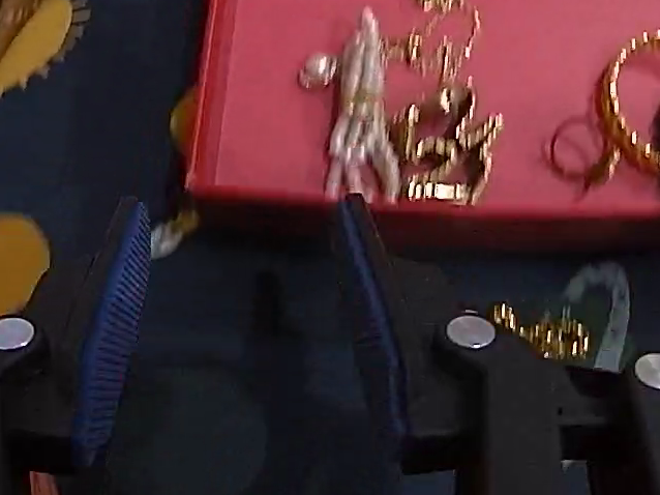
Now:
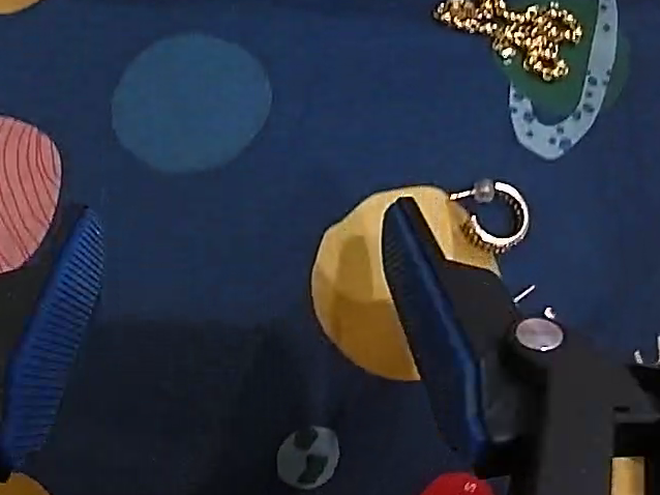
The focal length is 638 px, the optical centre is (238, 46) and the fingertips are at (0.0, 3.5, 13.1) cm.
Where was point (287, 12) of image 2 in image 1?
[285, 342]
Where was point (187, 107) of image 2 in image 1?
[182, 449]
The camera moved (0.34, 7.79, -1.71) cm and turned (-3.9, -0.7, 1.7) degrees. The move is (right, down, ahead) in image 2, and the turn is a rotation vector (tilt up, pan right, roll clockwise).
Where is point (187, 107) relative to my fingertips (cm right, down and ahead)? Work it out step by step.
Match in image 1: (182, 449)
Lens distortion: too large to triangulate
Estimated depth ≈ 16.2 cm
Right of the camera = (x - centre x) * depth / focal length = (187 - 238) * 16.2 / 638 = -1.3 cm
Down from the camera = (y - centre y) * depth / focal length = (107 - 46) * 16.2 / 638 = 1.5 cm
From the fingertips = (right, down, depth) - fingertips = (-1.3, 1.5, 16.2) - (0.0, 3.5, 13.1) = (-1.3, -2.0, 3.1) cm
Between the fingers? no
